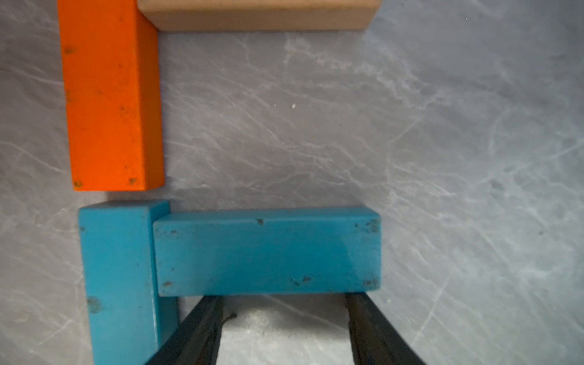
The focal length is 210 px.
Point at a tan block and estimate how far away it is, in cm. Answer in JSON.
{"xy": [256, 13], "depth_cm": 7.7}
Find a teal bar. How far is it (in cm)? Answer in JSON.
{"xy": [267, 250], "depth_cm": 8.1}
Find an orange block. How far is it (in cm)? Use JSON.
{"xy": [110, 95], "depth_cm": 7.7}
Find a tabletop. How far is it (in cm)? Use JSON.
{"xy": [443, 142], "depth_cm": 9.1}
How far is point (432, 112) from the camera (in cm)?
9.0
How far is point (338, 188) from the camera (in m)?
0.093
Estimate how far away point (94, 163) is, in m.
0.079
